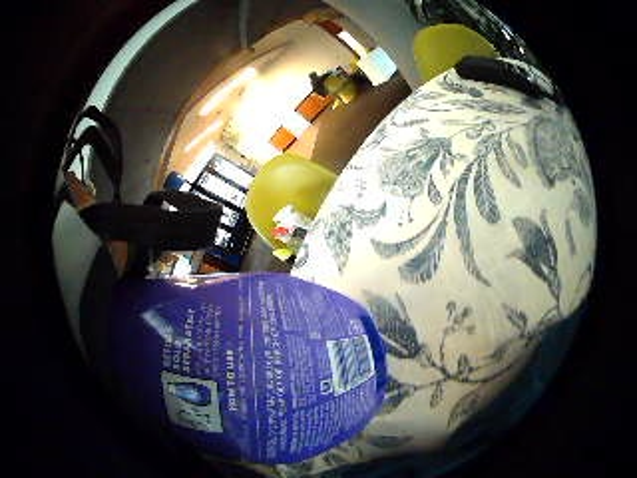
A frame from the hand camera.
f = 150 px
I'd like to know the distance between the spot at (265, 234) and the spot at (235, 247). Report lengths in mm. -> 2139mm
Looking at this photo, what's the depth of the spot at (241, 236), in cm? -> 239.7cm
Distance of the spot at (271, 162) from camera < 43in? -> yep
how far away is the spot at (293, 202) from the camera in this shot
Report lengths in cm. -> 55.1cm
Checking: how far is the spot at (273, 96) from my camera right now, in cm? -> 218.5cm
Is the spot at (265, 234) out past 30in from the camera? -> nope
